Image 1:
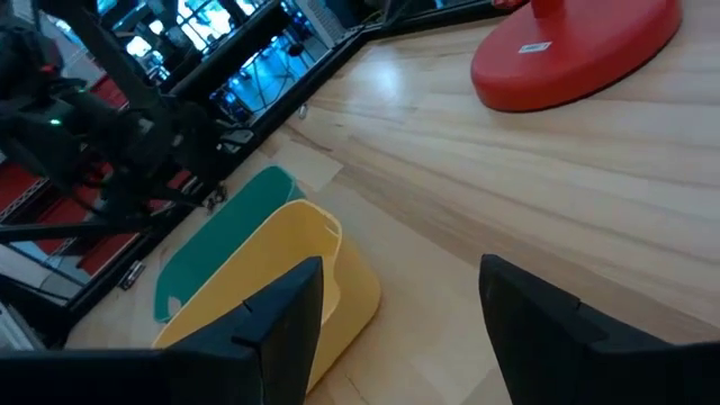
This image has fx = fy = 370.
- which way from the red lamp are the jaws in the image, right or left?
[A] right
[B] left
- [B] left
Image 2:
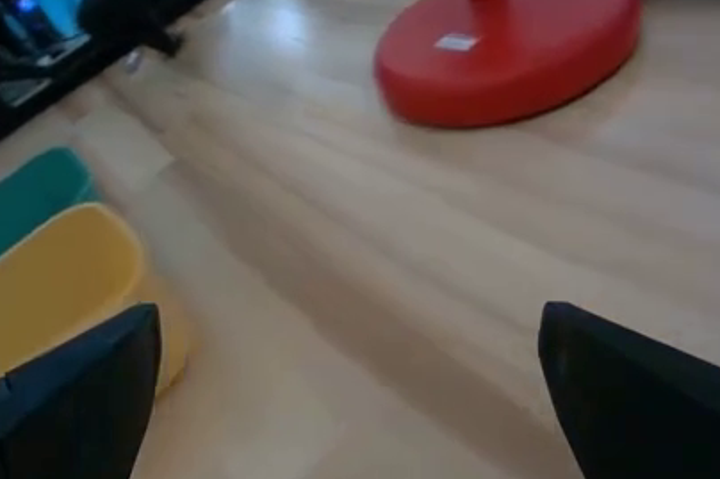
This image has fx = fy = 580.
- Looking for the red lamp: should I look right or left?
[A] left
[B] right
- [B] right
